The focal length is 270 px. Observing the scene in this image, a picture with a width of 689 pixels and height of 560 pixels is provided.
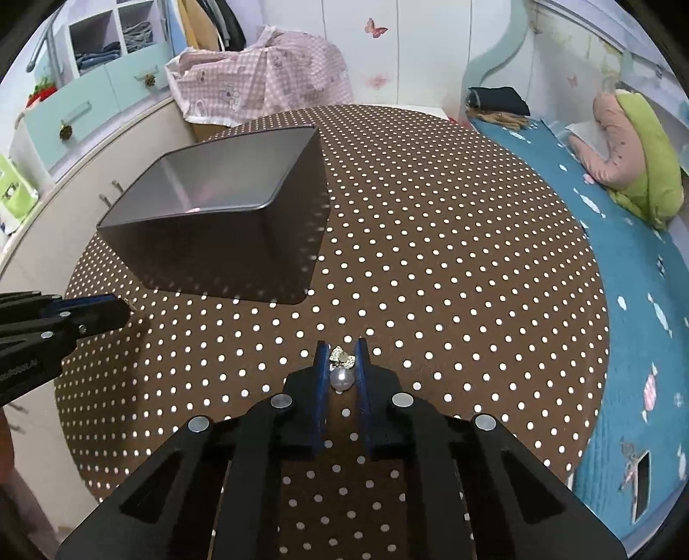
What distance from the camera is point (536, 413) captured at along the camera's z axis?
0.098m

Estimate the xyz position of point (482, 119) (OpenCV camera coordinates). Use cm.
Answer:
(73.4, -85.8, 102.3)

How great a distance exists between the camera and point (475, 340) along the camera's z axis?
5.05 inches

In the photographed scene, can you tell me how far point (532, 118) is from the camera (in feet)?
3.564

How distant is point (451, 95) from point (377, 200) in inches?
62.05

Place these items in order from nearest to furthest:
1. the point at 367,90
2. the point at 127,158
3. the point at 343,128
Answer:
the point at 343,128 → the point at 127,158 → the point at 367,90

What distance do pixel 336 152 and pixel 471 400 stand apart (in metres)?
0.261

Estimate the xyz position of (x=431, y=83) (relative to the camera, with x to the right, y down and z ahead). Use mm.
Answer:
(536, -1183, 1147)

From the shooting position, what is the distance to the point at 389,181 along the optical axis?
0.722 feet

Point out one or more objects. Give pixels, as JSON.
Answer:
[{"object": "teal cover", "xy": [646, 310]}]

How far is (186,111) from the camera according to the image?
2.481 ft

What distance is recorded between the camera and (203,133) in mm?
898

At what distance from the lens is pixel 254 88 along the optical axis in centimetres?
69.0

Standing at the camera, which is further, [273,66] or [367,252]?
[273,66]

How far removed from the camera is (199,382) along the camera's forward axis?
12.9 centimetres

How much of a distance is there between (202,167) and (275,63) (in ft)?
2.668

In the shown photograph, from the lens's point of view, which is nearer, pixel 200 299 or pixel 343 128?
pixel 200 299

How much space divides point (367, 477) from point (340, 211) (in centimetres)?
17.7
